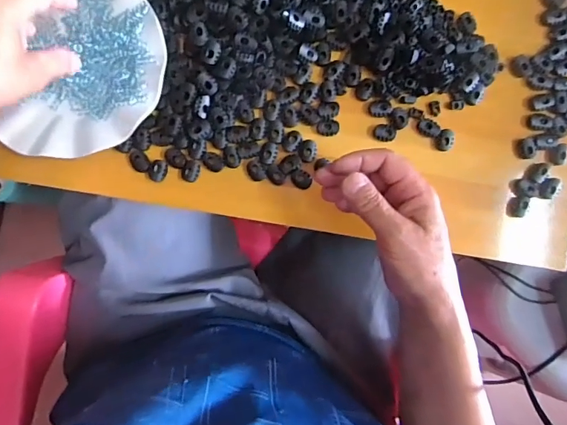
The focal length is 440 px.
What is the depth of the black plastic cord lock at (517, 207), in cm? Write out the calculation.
Edges: (506, 207), (528, 207)
Real span ≈ 2.2 cm
Apparent span = 528 - 506 = 22 px
Distance = focal length × real span / apparent span = 440 × 2.2 / 22 = 44.0 cm
